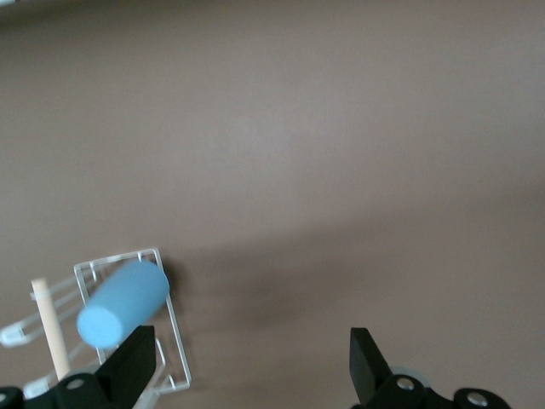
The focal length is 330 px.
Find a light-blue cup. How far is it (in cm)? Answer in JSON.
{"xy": [133, 294], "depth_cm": 39.9}
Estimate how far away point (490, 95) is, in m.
0.49
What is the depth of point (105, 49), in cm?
48.9
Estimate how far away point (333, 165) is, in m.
0.50
